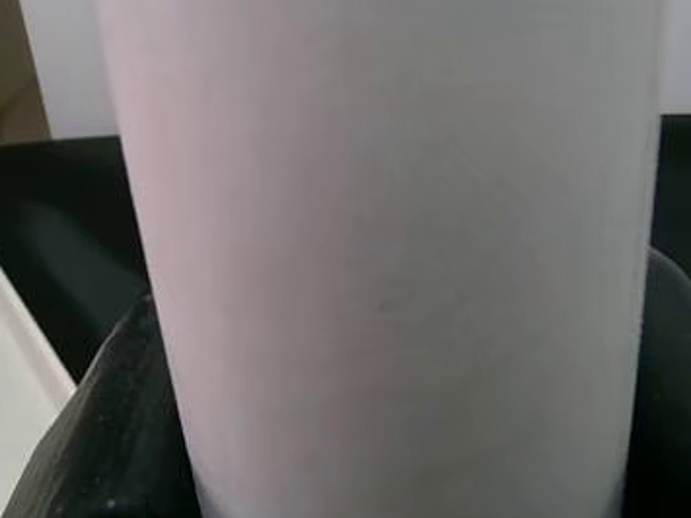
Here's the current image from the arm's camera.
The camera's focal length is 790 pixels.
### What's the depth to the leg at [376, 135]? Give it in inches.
1.9 inches from the camera.

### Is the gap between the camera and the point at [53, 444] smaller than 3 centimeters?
No.

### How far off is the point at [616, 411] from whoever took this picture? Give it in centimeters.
I'd say 5.9 centimeters.

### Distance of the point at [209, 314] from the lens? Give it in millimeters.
About 55 millimeters.

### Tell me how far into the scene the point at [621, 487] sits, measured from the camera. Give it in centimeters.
Its depth is about 6.3 centimeters.

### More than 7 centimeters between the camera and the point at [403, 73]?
No.

